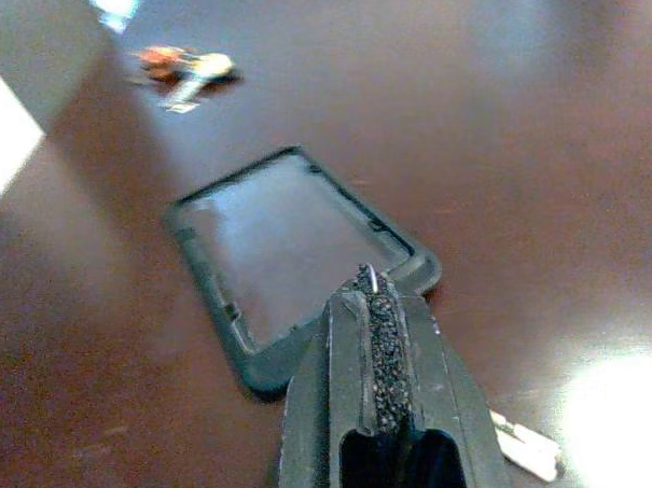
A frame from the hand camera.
Input: The surface at (233,286) and the surface at (359,473): which one is nearer to the camera?
Output: Going with the surface at (359,473).
Input: What's the straight distance from the surface at (448,186) over to the surface at (220,297), in mm?
Output: Best guess: 90 mm.
Input: The surface at (220,297): less than 90 mm from camera?
Output: no
Input: For this image, determine the depth of the surface at (362,385). (in mm)
Output: I'd estimate 70 mm.
Input: What is the distance between the camera and the surface at (556,201), in mm?
Output: The depth is 143 mm.
Input: How far from the camera would you say the surface at (636,366) is, in mm?
Output: Approximately 104 mm.
Input: I'd like the distance from the camera to the surface at (448,186). (in mm)
Output: Looks like 159 mm.
Input: What's the 3D distance the surface at (362,385) to the surface at (359,473), in mm?
Output: Roughly 13 mm in a straight line.
